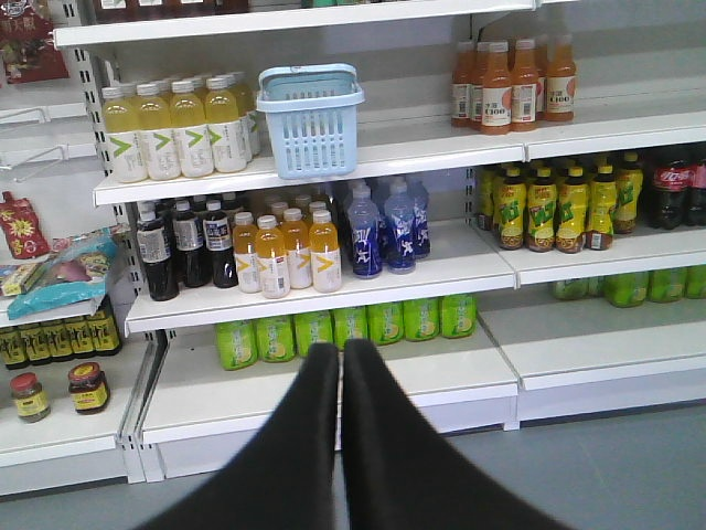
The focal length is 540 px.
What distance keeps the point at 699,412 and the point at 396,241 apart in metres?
0.885

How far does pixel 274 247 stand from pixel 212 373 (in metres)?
0.449

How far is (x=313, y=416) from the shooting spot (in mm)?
90

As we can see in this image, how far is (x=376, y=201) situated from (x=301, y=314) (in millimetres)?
353

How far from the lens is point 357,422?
90 millimetres

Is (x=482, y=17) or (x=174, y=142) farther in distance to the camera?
(x=482, y=17)

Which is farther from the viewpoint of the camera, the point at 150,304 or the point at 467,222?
the point at 467,222

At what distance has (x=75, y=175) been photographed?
1403mm

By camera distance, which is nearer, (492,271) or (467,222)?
(492,271)

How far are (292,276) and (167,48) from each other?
63.8 centimetres

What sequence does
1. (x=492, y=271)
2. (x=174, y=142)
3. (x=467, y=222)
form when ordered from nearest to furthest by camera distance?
1. (x=174, y=142)
2. (x=492, y=271)
3. (x=467, y=222)

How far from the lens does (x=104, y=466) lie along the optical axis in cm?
127.0

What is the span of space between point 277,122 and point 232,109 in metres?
0.151

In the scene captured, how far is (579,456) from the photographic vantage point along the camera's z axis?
1.270 m

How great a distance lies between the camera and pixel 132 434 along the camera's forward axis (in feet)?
4.087

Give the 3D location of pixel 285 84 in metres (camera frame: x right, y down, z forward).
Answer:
(-0.119, -0.348, 1.193)

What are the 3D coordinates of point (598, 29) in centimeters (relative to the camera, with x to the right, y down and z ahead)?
(67.2, -55.6, 141.8)

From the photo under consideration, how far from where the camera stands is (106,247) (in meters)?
1.341

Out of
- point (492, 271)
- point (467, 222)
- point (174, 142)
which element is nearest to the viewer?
point (174, 142)

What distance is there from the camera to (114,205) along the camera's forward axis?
1439mm

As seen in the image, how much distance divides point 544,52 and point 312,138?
2.225 feet

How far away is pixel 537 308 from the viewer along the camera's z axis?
1.587m

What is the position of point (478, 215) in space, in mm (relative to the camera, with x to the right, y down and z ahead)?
(393, -78, 1543)
